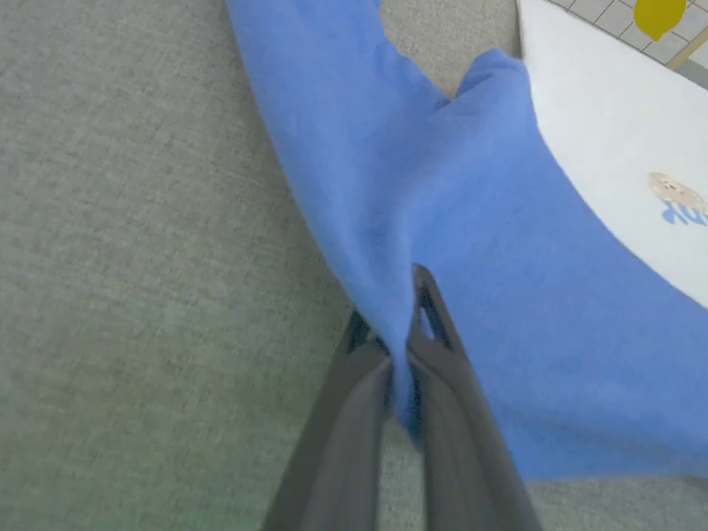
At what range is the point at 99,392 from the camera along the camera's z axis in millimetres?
119

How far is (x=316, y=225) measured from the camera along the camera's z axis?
12.1 cm

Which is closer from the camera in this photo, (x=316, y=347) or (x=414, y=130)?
(x=316, y=347)

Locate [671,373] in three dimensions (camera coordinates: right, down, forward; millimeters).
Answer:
(102, 35, 145)

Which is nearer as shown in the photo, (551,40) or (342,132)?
(342,132)

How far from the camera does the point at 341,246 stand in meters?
0.117

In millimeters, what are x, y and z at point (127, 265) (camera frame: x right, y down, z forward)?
(-62, 0, 133)

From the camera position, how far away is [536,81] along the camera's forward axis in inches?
8.50

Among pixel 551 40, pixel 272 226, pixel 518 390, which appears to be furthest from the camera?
pixel 551 40

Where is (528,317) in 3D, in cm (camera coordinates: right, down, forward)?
(5.4, 1.6, 14.4)

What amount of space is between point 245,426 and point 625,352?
11.7 cm

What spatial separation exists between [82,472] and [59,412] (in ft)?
0.050

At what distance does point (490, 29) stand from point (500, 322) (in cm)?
17.0

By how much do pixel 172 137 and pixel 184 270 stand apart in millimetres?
47

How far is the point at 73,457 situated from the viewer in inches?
4.41

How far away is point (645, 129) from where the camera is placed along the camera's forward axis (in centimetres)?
22.9

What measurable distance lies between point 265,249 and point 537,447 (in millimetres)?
97

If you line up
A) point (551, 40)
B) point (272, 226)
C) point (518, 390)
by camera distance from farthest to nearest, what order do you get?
1. point (551, 40)
2. point (272, 226)
3. point (518, 390)

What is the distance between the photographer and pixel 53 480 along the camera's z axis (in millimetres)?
109

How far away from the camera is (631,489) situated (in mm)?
149

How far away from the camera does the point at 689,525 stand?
149 millimetres

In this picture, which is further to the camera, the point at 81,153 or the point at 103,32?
the point at 103,32

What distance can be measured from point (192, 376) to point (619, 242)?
0.154m
